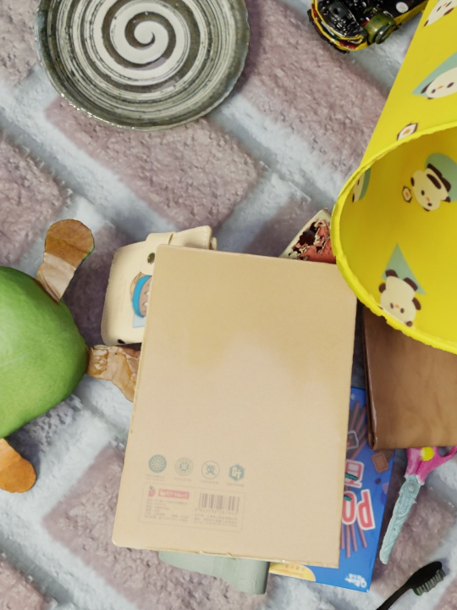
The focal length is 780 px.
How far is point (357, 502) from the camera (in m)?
0.611
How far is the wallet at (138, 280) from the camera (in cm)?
59.9
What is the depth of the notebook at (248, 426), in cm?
52.7
